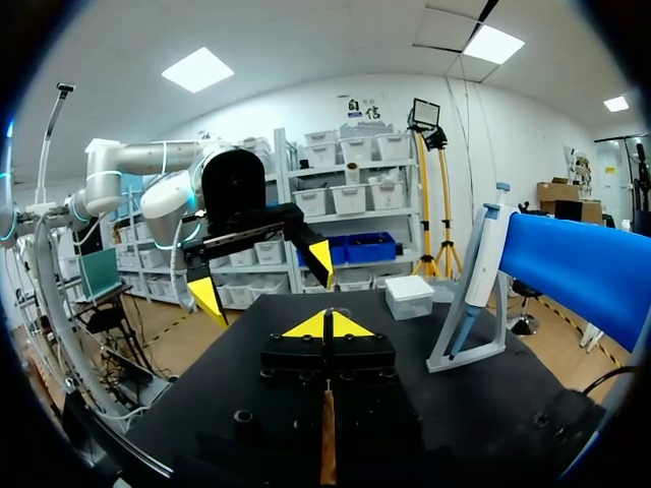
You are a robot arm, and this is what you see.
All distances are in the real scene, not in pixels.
Query: Distance, pixel <283, 272> to pixel <427, 404>?
Result: Roughly 2.18 m.
Query: How far from the camera would you say pixel <283, 272> is?
Result: Roughly 2.29 m.
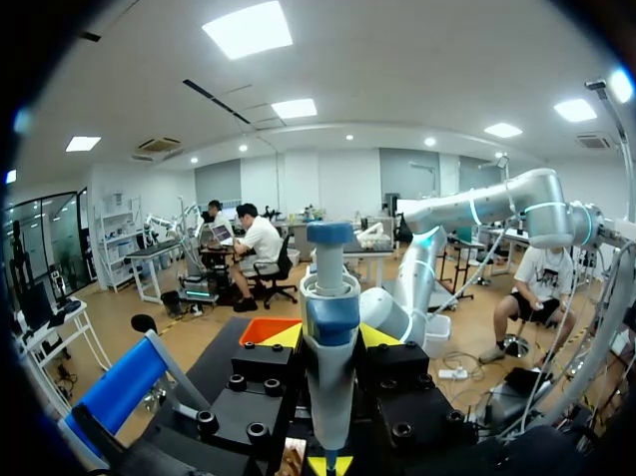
Query: Distance, pixel <242, 109> to pixel <310, 98>?
Result: Roughly 0.98 m.
Query: How far from the camera would you say pixel <454, 327> is?
Result: Roughly 1.66 m.
